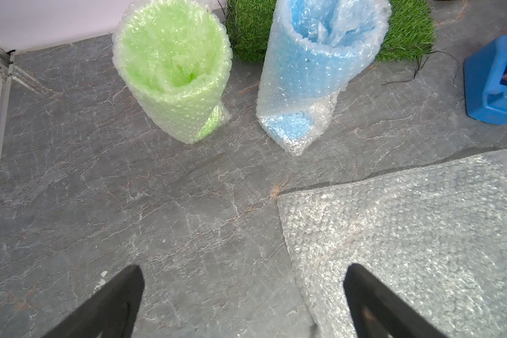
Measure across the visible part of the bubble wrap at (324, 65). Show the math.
Actual span ≈ 8.4 cm
Edge pixels: (266, 54), (359, 72)
Span in the image = √((359 − 266)² + (72 − 54)²) = 95 px
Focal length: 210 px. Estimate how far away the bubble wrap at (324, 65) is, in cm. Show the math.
Depth = focal length × actual span ÷ span in the image = 210 × 8.4 ÷ 95 = 18.6 cm
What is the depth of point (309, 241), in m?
0.278
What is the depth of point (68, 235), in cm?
29.4
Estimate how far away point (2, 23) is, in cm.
38.9
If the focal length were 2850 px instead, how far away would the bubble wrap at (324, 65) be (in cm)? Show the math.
Depth = focal length × actual span ÷ span in the image = 2850 × 8.4 ÷ 95 = 252.0 cm
